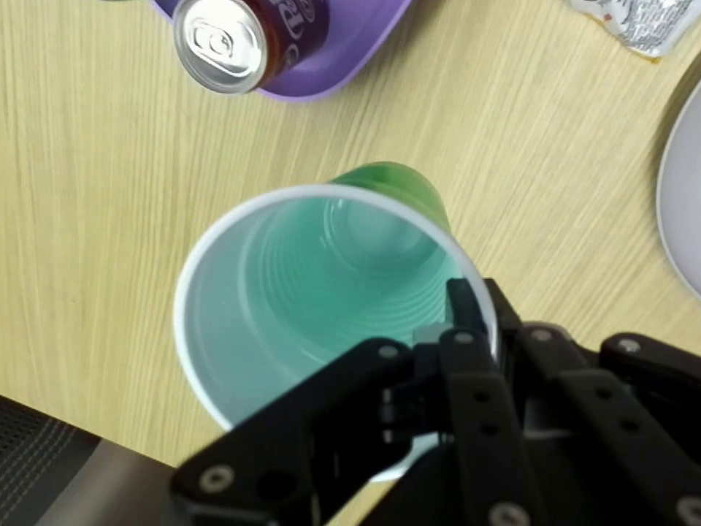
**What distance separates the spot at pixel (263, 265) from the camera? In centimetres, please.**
19.8 cm.

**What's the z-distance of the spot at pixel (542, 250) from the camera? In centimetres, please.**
40.3 cm.

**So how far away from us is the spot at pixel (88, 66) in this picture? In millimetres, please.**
442 mm.

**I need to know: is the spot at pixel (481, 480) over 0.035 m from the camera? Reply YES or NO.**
YES.

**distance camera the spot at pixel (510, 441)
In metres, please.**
0.085 m.

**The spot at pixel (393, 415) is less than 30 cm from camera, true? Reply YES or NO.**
YES.

